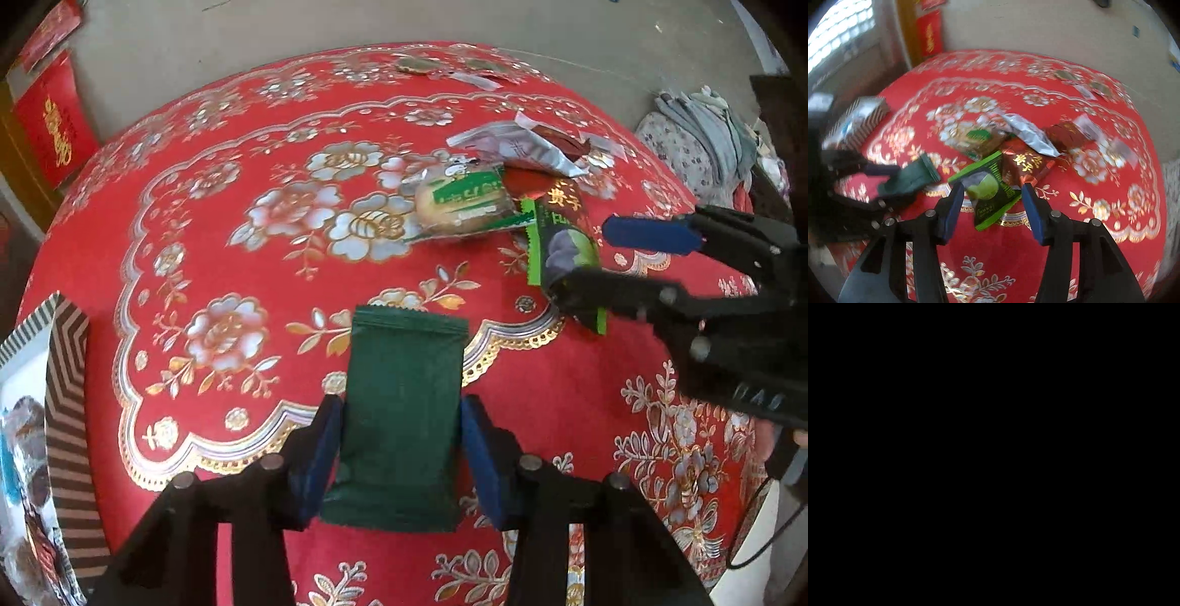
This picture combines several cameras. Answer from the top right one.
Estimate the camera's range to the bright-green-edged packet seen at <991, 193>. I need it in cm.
It's roughly 12.5 cm from the lens.
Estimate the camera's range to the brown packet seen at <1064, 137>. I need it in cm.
It's roughly 15.2 cm from the lens.
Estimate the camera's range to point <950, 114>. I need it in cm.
It's roughly 24.2 cm from the lens.
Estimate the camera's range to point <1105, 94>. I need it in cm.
It's roughly 26.1 cm from the lens.
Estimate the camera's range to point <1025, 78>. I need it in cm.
It's roughly 31.3 cm from the lens.
